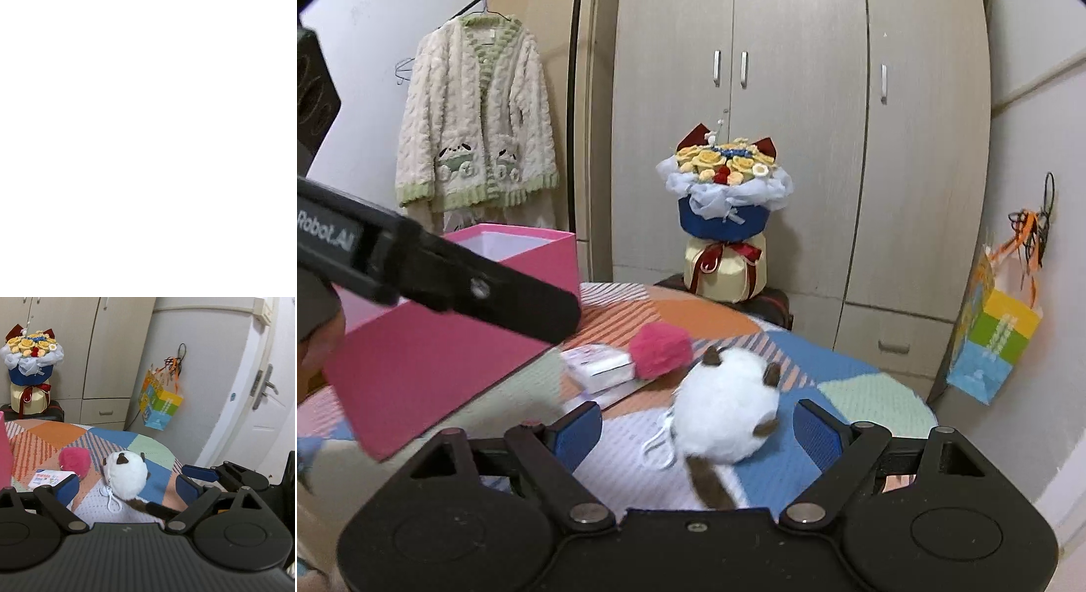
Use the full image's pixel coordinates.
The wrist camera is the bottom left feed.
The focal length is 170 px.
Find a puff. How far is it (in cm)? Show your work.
Pixel: (75, 460)
Edges: (60, 452), (90, 468)
Size in pixels = √((90 − 60)² + (468 − 452)²) = 34 px
Actual size ≈ 6.1 cm
Depth = focal length × actual size / size in pixels = 170 × 6.1 / 34 = 30.5 cm
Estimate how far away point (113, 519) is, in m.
0.253
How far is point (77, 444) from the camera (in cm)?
39.8
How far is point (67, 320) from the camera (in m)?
0.683
